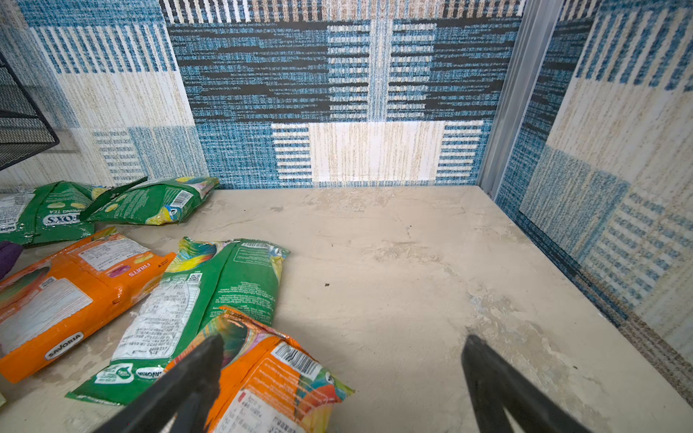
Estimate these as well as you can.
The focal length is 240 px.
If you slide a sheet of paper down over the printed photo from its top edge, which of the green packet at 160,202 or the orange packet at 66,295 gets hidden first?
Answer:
the green packet
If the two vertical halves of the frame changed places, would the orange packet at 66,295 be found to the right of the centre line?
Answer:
yes
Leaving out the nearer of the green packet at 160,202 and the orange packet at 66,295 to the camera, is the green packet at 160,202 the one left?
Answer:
yes
